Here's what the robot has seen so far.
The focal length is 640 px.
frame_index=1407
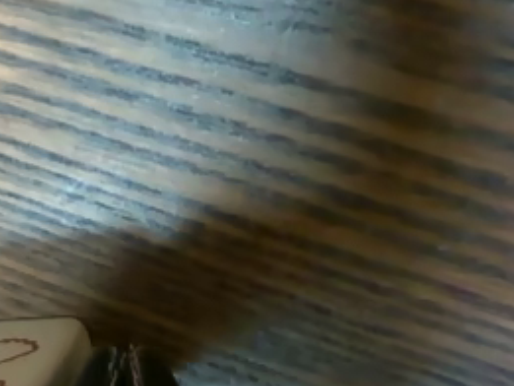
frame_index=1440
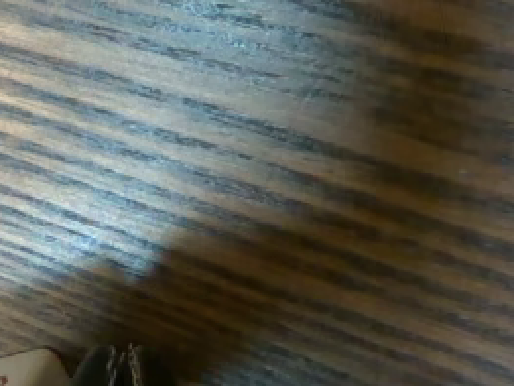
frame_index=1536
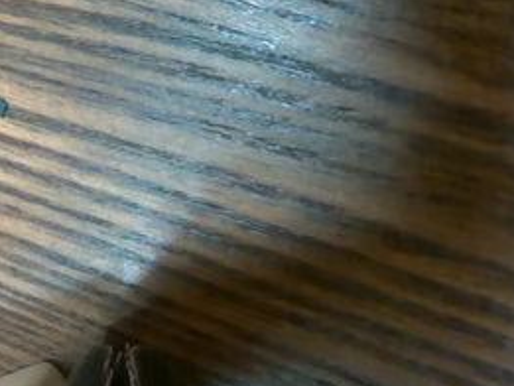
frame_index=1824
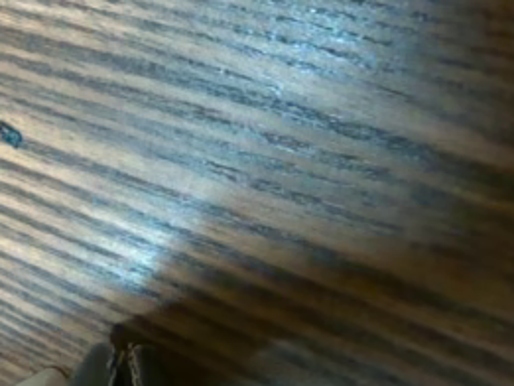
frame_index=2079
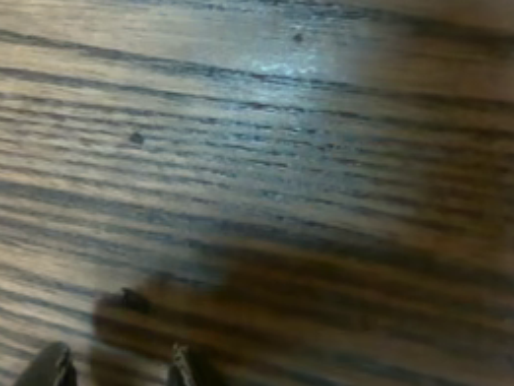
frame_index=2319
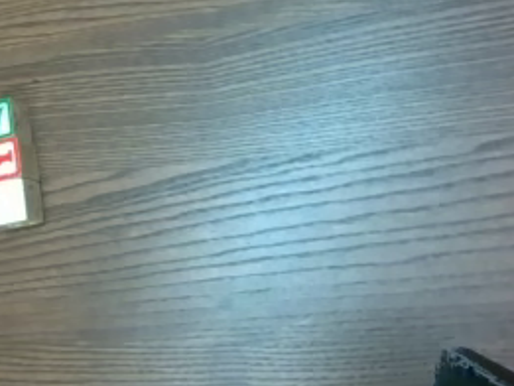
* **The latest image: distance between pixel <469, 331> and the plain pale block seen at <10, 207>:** 300 mm
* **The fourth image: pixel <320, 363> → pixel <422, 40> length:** 43 mm
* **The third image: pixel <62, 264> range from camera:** 94 mm
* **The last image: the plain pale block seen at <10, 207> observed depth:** 428 mm
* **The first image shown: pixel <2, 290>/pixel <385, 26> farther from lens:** pixel <2, 290>
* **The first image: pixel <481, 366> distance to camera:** 93 mm
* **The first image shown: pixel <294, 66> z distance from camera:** 80 mm
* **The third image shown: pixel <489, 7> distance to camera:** 73 mm
